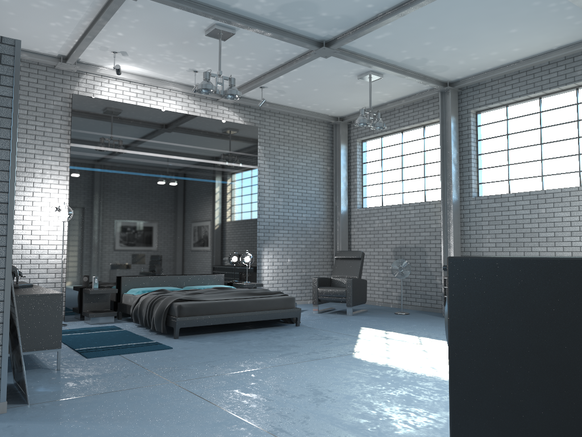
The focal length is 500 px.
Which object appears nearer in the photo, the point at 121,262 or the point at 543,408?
the point at 543,408

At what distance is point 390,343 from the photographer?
5.87 m

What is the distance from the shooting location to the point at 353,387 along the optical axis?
12.9 feet

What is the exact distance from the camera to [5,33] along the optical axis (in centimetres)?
683

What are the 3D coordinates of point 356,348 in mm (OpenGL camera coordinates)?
(720, -1437, -5578)

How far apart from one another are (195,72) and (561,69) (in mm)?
5593

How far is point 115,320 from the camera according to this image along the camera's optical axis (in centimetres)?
784

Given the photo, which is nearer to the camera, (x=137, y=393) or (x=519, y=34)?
(x=137, y=393)

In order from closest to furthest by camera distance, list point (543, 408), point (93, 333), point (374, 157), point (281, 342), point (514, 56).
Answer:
1. point (543, 408)
2. point (281, 342)
3. point (93, 333)
4. point (514, 56)
5. point (374, 157)

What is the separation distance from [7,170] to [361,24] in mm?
4713

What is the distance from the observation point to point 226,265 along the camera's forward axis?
30.3 ft

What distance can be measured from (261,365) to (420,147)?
635 centimetres

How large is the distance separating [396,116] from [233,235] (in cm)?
398

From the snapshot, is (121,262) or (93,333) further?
(121,262)

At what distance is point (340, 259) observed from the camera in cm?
945

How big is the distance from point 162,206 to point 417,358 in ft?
17.0

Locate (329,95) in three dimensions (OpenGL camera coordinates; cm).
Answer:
(73, 231, -945)

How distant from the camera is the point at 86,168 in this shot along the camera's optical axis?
7862 millimetres

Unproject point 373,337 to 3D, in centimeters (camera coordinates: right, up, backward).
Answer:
(103, -149, -630)

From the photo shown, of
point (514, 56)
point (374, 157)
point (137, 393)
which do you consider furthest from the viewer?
point (374, 157)

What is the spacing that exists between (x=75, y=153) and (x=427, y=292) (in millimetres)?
6433

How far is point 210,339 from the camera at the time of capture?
6.08 m

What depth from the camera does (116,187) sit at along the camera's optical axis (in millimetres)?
8131
